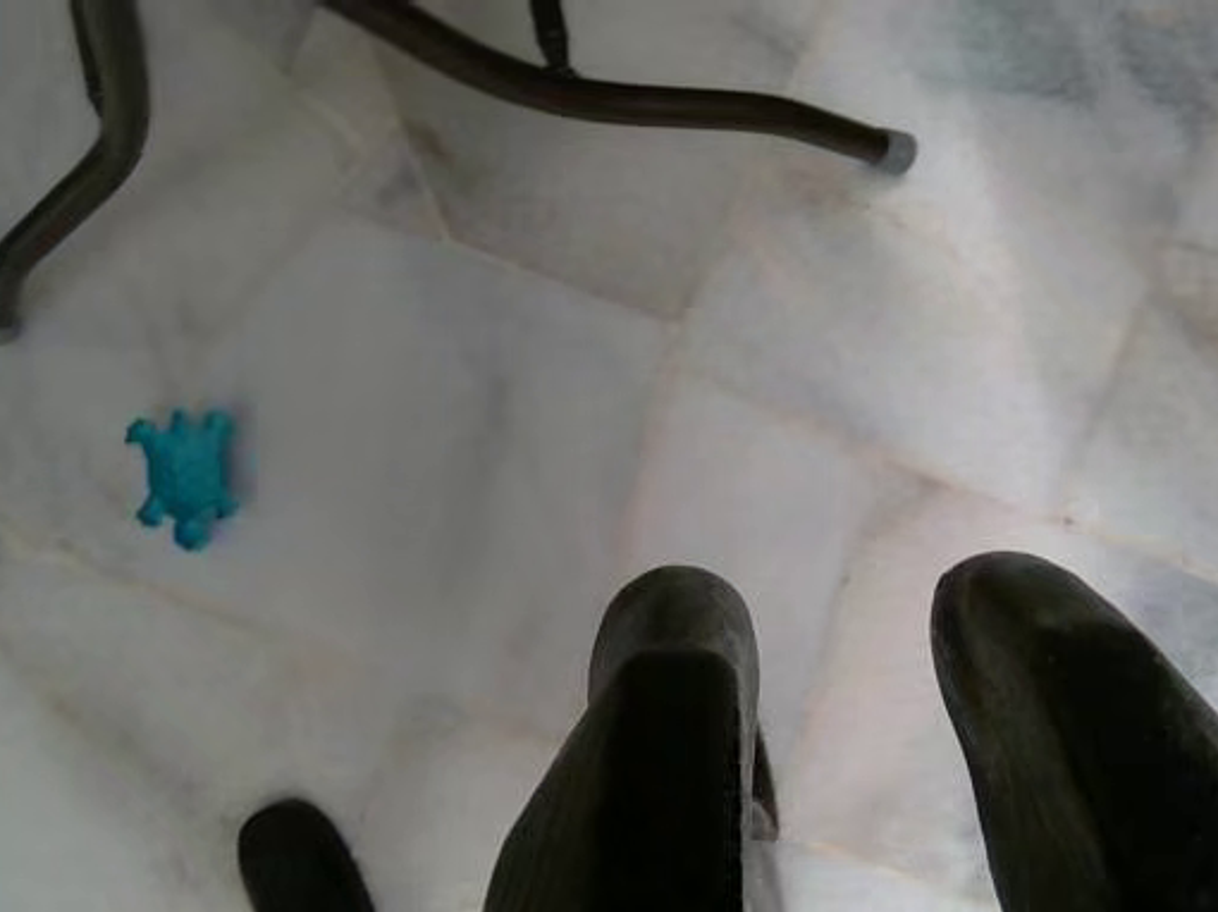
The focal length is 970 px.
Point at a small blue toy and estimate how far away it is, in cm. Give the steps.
Location: (185, 476)
Edges: (181, 409), (181, 547)
Size in the image = 547 - 409 = 138 px
Actual size ~ 9.2 cm
Depth = focal length * actual size / size in the image = 970 * 9.2 / 138 = 64.7 cm
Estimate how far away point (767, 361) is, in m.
0.645
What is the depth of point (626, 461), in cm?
64.6
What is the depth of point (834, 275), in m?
0.646
